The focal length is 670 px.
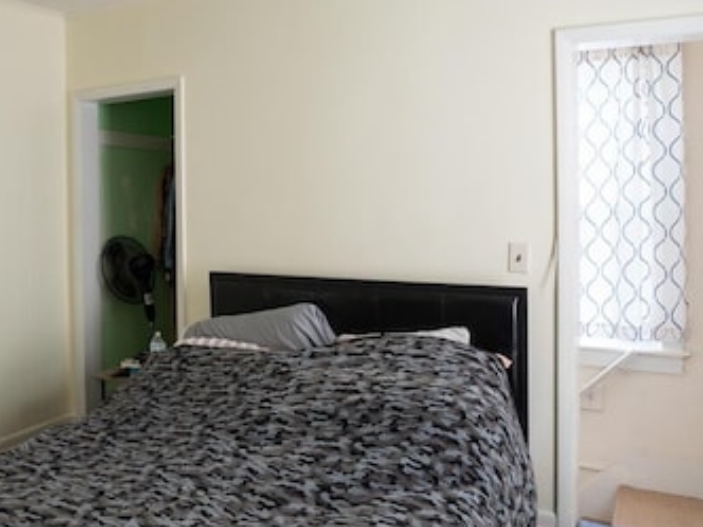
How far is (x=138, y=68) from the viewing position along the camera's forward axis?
139 inches

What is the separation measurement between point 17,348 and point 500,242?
2619 millimetres

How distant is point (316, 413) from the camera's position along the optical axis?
2.18m

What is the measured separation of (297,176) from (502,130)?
960 mm

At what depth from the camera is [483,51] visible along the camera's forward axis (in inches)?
112

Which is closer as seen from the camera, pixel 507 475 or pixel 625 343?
pixel 507 475

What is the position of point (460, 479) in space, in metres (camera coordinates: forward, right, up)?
(1.95, 0.28, -0.57)

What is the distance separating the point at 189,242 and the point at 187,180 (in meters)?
0.33

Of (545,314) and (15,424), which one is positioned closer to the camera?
(545,314)

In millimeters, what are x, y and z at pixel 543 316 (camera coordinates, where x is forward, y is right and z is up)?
(2859, 735, -196)

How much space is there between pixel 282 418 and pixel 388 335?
2.09 feet

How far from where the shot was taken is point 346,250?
3.16 metres

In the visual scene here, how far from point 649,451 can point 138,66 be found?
3345 millimetres

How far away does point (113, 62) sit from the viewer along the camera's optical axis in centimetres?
362

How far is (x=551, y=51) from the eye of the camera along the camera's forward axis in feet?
9.05

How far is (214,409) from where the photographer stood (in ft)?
7.61

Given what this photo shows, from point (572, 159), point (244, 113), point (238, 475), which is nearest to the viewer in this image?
point (238, 475)

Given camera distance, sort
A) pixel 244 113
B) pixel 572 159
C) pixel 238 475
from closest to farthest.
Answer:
pixel 238 475, pixel 572 159, pixel 244 113

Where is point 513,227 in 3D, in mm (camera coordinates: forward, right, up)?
(2872, 636, 158)

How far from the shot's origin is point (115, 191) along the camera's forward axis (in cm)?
413

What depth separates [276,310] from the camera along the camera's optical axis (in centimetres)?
296

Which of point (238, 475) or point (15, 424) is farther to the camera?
point (15, 424)

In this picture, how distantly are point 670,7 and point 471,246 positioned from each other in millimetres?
1137
